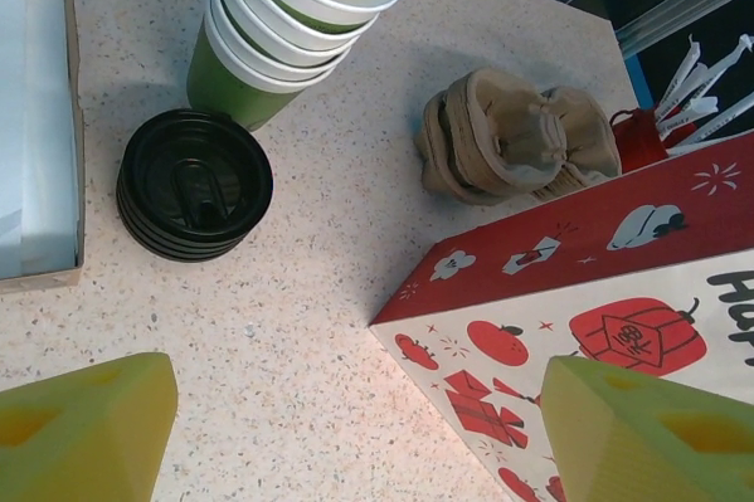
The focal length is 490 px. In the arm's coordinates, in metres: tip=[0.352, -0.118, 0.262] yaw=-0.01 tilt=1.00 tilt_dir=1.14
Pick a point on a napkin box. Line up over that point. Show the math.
Napkin box: at (10, 112)
Where the gripper would land: (137, 396)
Offset right in the picture ≈ -0.099 m
Offset up in the picture ≈ 0.149 m
Picture right, in the arm's axes = (cos(yaw), sin(yaw)) = (cos(-0.01), sin(-0.01)) = (1.000, -0.010)
Picture up, in the arm's axes = (-sin(yaw), cos(yaw)) = (0.010, 1.000)
Move = offset right × picture right + offset up × picture up = -0.099 × (1.000, -0.010) + 0.149 × (0.010, 1.000) = (-0.098, 0.150) m
New position = tip + move = (0.352, -0.118) + (-0.098, 0.150) = (0.254, 0.032) m
Distance to move = √((-0.098)² + 0.150²) = 0.179 m
Lined up to begin with (within 0.02 m)? 0.179 ≥ 0.02, so no
